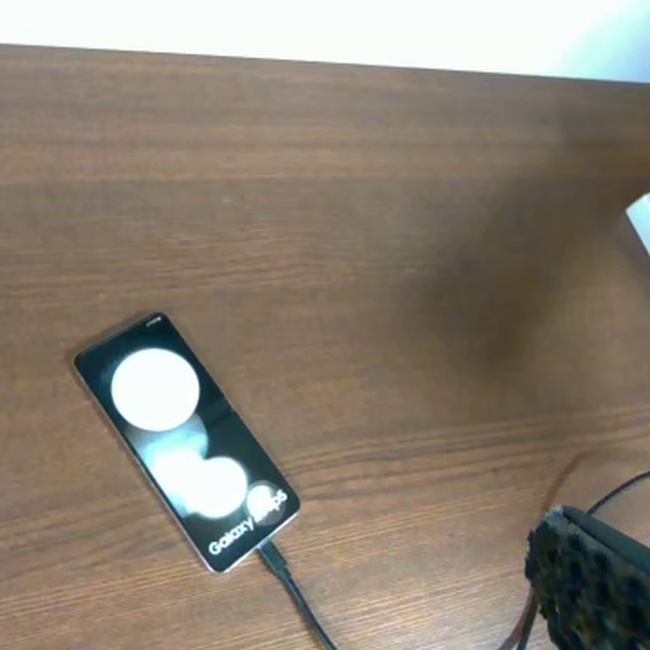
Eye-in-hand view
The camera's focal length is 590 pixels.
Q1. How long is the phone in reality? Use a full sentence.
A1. The length of the phone is about 16.5 cm.

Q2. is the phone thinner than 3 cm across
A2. No.

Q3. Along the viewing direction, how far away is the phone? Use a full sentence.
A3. The phone lies at roughly 37.1 cm from the camera.

